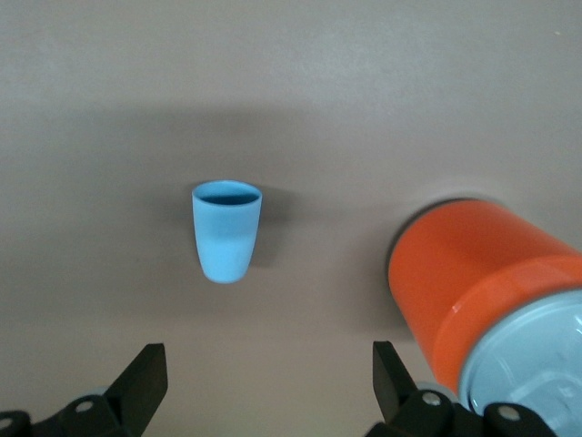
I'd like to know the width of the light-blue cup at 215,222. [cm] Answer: That'd be about 7.0 cm.
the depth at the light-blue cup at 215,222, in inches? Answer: Close to 14.9 in.
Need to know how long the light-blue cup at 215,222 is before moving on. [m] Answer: I'd say 0.123 m.
